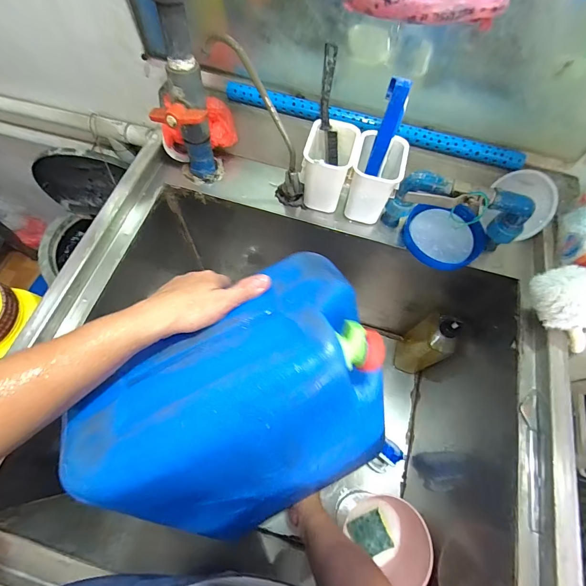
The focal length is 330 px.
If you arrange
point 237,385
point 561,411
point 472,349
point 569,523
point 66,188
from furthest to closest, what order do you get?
1. point 66,188
2. point 472,349
3. point 561,411
4. point 569,523
5. point 237,385

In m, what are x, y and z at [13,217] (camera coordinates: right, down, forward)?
(-1.169, -0.316, 1.380)

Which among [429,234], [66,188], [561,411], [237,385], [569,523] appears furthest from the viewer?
[66,188]

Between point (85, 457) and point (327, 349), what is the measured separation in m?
0.227

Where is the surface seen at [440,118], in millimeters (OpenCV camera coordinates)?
(254, -301, 569)

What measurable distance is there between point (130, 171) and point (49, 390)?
0.411 m

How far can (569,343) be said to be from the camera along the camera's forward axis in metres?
0.466

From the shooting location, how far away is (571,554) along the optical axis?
0.362 metres

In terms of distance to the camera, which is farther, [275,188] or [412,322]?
[412,322]

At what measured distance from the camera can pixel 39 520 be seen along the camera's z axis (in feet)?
1.379

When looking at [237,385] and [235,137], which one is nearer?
[237,385]

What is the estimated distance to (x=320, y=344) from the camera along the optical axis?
0.305 m

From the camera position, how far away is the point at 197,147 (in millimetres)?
542

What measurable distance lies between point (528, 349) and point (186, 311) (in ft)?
1.589

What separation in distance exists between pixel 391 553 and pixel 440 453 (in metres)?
0.241

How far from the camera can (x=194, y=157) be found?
1.816 feet

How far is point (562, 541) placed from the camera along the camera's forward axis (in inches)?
14.48

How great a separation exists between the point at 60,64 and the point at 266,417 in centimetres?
77.1

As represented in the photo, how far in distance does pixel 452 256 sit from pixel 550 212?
0.565ft

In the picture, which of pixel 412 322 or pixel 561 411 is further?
pixel 412 322

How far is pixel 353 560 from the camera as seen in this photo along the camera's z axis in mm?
376

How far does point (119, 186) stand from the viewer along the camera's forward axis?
534 millimetres

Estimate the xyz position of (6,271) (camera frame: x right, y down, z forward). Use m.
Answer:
(-1.366, -0.101, 1.574)
